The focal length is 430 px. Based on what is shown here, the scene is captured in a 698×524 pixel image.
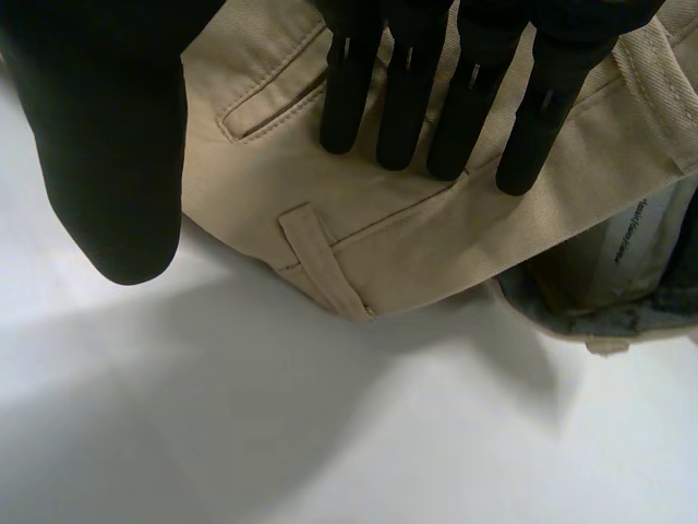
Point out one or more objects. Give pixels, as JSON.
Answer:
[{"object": "pocket slit", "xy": [268, 105]}]

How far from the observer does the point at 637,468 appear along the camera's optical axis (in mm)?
216

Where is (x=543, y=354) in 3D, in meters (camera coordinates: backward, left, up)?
(-0.230, -0.107, -0.052)

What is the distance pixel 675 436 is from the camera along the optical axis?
26.8 cm

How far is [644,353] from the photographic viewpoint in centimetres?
32.7

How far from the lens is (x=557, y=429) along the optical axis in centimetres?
19.9

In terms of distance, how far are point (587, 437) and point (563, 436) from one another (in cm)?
2.1

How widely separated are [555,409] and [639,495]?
0.176 ft

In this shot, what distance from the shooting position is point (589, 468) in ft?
0.634

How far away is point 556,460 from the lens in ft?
0.603

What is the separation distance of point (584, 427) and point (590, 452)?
0.045ft

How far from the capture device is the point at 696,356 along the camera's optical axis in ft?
1.311

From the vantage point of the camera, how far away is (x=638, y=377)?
29.6 centimetres

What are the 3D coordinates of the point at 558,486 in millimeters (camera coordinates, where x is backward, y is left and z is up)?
(-174, -87, -93)

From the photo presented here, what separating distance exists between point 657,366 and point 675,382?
0.84 inches
